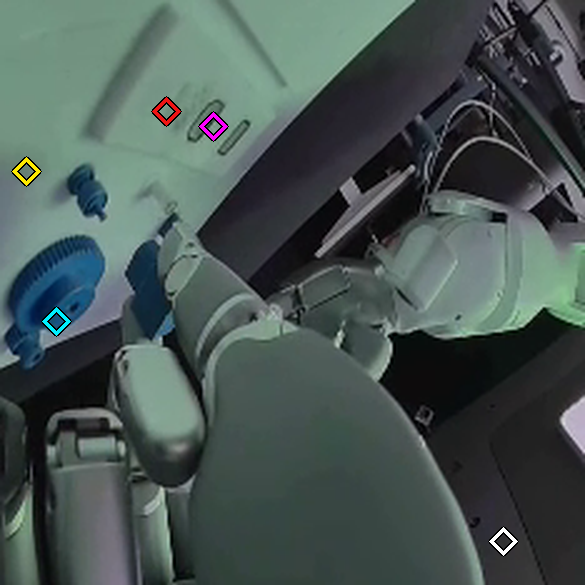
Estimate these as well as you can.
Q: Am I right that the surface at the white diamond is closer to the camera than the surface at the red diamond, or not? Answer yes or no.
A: No.
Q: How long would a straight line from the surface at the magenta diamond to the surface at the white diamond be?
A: 214.8 cm.
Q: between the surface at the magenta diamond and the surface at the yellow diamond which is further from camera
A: The surface at the magenta diamond.
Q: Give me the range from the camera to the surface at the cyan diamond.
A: 15.7 cm.
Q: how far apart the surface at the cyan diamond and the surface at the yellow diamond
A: 8.3 cm.
